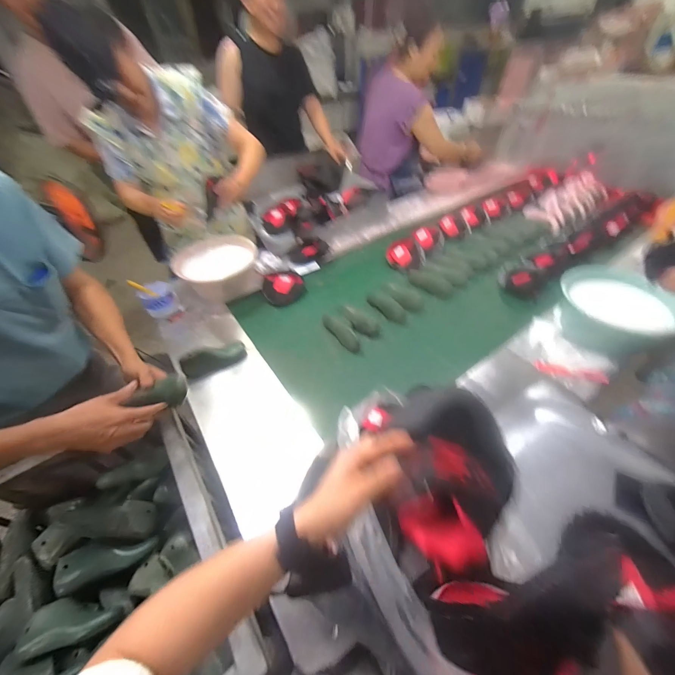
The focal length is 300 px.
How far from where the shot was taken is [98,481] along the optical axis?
0.787 meters

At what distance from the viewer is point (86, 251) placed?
4.249 feet

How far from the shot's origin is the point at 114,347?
681 millimetres

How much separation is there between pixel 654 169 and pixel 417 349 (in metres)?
1.583

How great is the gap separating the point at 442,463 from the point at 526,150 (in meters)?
2.302

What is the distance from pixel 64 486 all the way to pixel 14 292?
1.715ft

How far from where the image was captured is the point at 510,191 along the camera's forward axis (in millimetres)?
1711

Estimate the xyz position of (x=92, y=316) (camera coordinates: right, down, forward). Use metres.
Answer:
(-0.578, -0.050, 0.698)

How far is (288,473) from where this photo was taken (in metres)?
0.922

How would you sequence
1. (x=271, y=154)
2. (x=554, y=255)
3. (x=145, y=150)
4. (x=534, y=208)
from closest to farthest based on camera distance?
1. (x=145, y=150)
2. (x=554, y=255)
3. (x=534, y=208)
4. (x=271, y=154)

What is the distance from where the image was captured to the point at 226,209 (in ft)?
4.397

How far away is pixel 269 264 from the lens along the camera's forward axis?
4.268 feet

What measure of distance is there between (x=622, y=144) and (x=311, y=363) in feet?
6.457

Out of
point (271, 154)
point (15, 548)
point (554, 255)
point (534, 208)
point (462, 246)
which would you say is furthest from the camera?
point (271, 154)

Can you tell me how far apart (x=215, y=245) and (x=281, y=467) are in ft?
2.924

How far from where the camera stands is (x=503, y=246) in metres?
1.341

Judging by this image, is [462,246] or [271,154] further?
[271,154]

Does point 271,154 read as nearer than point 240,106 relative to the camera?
No

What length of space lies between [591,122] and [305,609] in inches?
95.35

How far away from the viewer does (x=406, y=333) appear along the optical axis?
3.435 feet

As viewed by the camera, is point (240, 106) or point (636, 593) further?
point (240, 106)

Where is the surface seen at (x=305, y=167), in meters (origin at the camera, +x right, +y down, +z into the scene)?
(-0.211, -1.119, 1.952)

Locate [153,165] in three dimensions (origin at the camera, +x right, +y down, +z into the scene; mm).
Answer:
(-685, -639, 1101)
